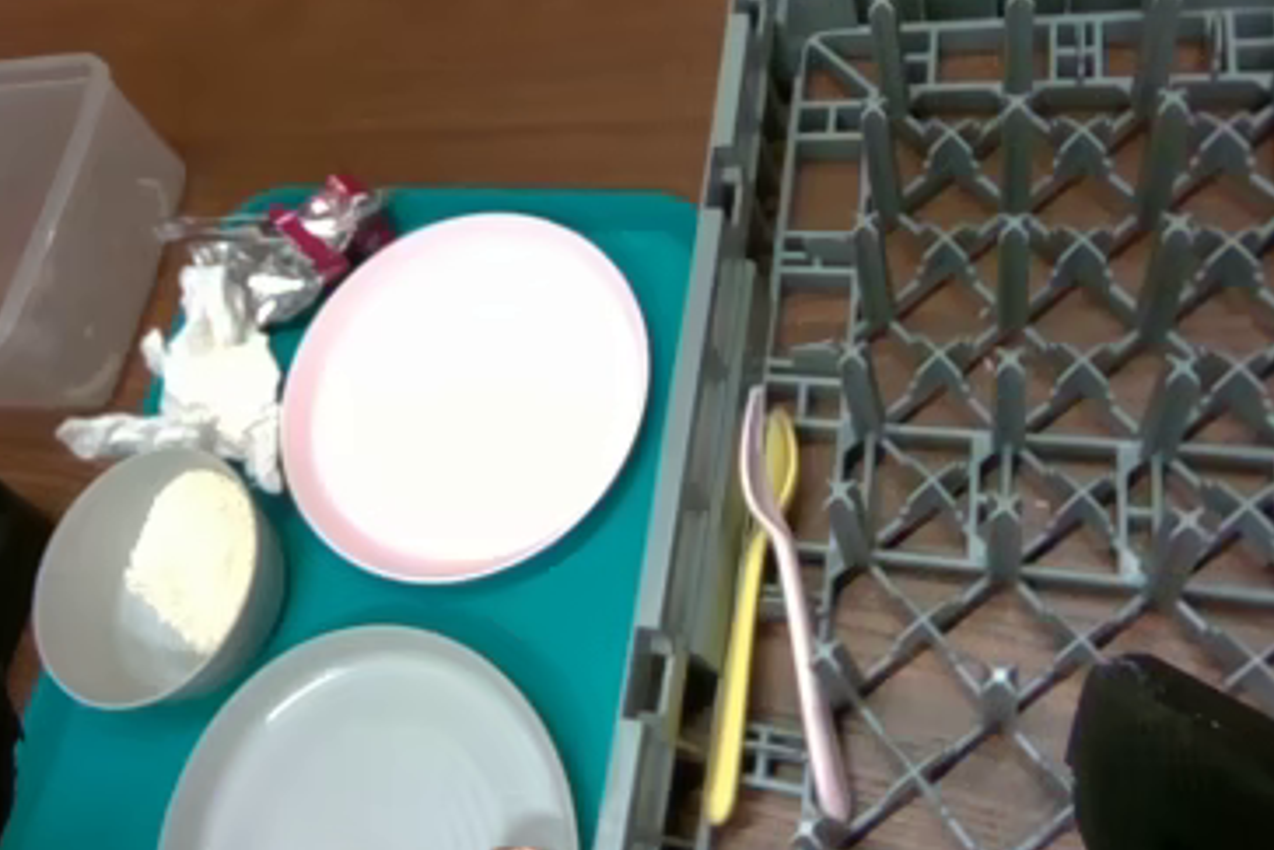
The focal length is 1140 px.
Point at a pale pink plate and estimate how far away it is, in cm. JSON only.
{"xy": [467, 390], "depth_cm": 55.0}
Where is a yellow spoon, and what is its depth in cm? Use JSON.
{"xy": [726, 753], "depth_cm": 40.5}
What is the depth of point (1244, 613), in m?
0.40
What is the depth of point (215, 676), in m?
0.50
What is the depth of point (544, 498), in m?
0.51
